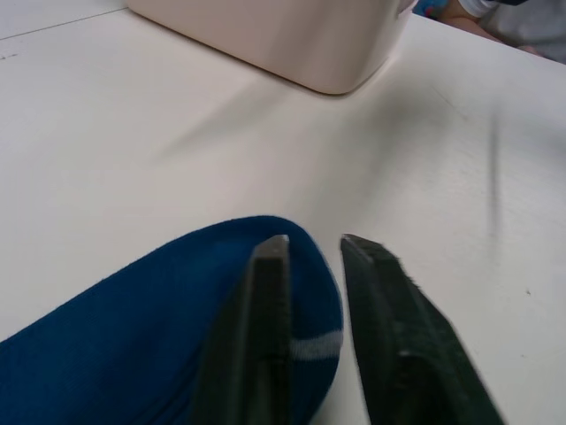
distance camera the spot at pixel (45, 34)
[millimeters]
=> Roughly 267 mm.
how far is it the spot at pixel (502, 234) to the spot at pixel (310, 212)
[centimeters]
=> Roughly 11 cm.
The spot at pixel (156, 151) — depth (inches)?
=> Roughly 7 in.
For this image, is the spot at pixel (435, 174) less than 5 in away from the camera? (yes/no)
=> No.
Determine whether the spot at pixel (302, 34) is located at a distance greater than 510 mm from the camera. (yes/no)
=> No.
